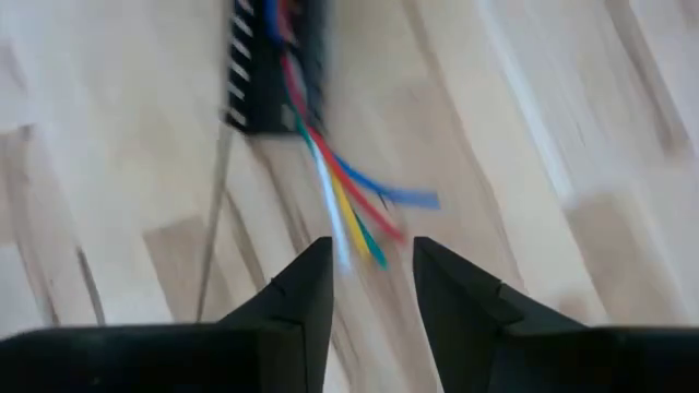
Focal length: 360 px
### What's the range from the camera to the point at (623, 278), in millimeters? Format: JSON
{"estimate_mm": 217}

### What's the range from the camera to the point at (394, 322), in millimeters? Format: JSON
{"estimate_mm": 225}

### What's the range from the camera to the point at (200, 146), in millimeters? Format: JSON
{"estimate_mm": 238}

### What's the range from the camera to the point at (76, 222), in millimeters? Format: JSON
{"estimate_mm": 241}

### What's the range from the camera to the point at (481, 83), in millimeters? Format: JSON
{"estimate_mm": 227}

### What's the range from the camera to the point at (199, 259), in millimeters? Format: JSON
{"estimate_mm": 235}

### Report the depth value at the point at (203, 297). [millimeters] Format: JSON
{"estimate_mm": 233}

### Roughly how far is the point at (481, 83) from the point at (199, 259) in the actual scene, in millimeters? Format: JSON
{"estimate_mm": 217}

